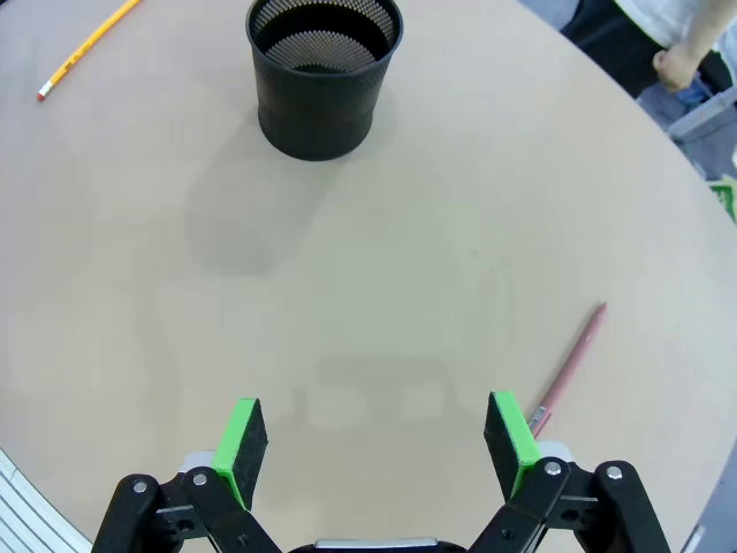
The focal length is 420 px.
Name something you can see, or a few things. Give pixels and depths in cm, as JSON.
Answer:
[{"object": "dark red pen", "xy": [568, 362], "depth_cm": 28.4}]

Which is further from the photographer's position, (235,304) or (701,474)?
(701,474)

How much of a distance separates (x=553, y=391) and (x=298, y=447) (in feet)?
0.599

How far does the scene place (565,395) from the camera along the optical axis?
283 millimetres

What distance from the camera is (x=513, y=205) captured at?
0.296 meters

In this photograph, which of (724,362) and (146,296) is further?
(724,362)

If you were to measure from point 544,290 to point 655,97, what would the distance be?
81.00 inches

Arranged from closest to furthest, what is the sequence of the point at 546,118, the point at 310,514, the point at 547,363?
the point at 310,514 → the point at 547,363 → the point at 546,118

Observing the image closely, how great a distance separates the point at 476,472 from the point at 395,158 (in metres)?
0.228

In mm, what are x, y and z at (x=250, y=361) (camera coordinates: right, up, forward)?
(-74, -46, 253)

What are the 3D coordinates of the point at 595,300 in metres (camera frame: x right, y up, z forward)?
(0.179, -0.010, 0.298)

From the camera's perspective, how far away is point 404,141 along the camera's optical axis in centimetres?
29.0

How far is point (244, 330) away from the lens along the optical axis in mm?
255

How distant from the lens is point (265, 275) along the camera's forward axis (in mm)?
262

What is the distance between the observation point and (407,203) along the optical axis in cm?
28.3

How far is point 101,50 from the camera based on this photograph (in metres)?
0.264

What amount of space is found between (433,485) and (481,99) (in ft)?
0.960

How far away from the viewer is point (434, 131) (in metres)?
0.295
